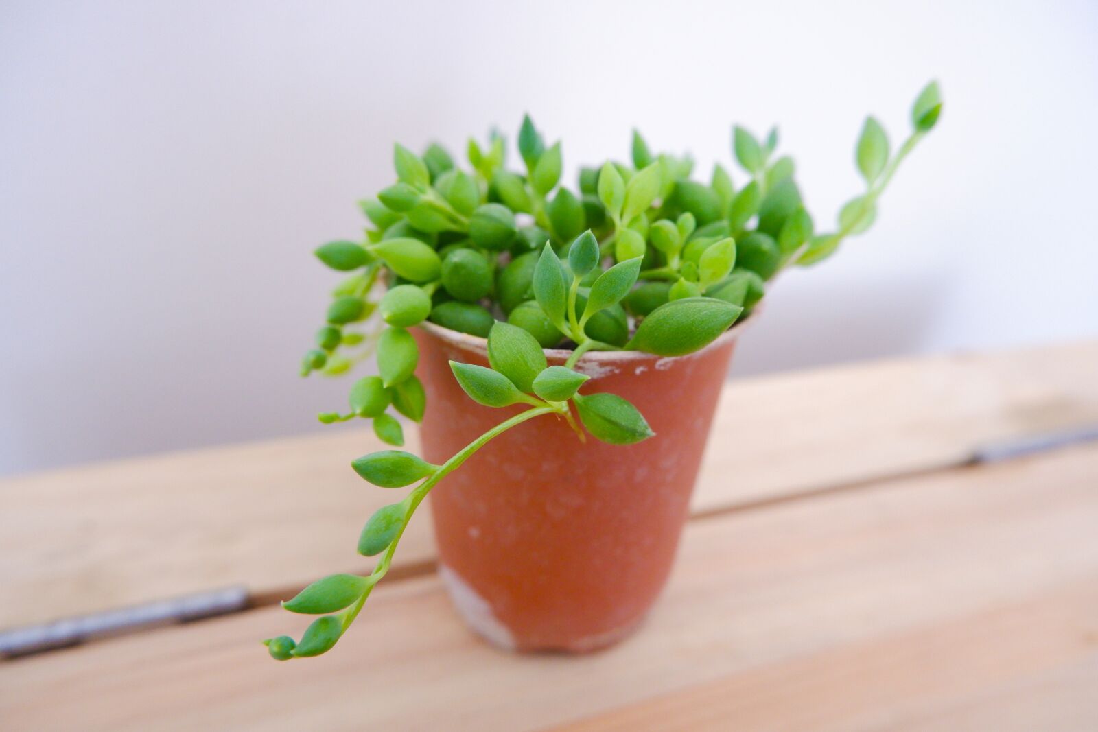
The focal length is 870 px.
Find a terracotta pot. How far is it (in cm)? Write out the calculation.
Position in the image: (565, 495)
Edges: (469, 625), (737, 326)
Size in the image = √((737 - 469)² + (625 - 326)²) = 402 px
Actual size ≈ 8.4 cm
Distance from the camera = focal length · actual size / size in the image = 870 · 8.4 / 402 = 18.2 cm
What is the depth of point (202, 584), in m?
0.223
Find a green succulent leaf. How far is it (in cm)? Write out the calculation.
Position in the image: (683, 326)
Edges: (626, 345), (742, 309)
Size in the image = √((742 - 626)² + (345 - 309)²) = 121 px
Actual size ≈ 2.0 cm
Distance from the camera = focal length · actual size / size in the image = 870 · 2.0 / 121 = 14.4 cm
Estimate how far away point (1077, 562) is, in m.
0.244
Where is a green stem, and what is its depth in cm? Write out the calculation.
Position in the image: (423, 494)
Edges: (344, 628), (541, 406)
Size in the image = √((541 - 344)² + (628 - 406)²) = 297 px
Actual size ≈ 4.8 cm
Distance from the camera = focal length · actual size / size in the image = 870 · 4.8 / 297 = 14.1 cm
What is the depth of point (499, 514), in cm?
18.1
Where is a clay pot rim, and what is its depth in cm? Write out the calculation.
Position in the image: (587, 356)
Edges: (416, 326), (755, 320)
Size in the image = √((755 - 416)² + (326 - 320)²) = 339 px
Actual size ≈ 6.1 cm
Distance from the camera = focal length · actual size / size in the image = 870 · 6.1 / 339 = 15.7 cm
